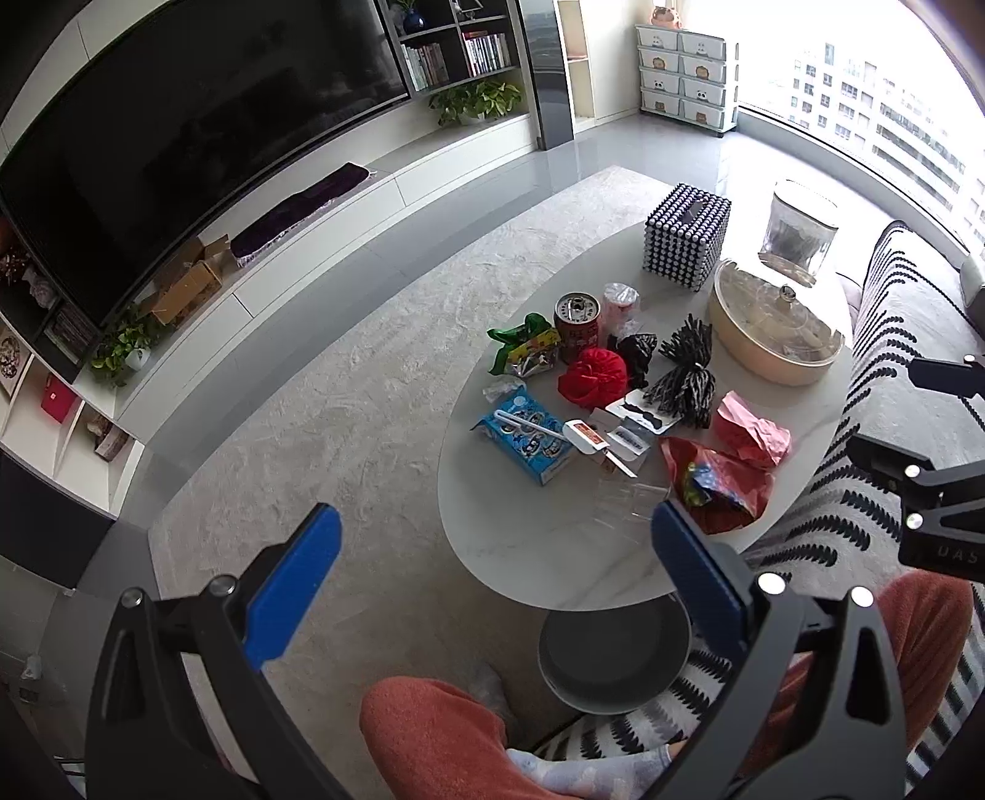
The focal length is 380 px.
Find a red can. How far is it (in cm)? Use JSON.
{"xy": [576, 320], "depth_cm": 46.2}
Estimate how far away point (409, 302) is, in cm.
128.1
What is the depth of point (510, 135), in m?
1.67
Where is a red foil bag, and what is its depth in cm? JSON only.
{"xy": [720, 486], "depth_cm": 32.5}
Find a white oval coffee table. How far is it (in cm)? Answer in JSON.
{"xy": [541, 554], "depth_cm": 40.4}
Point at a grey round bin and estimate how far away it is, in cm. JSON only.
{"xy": [611, 657], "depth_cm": 57.9}
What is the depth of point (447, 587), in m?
0.77
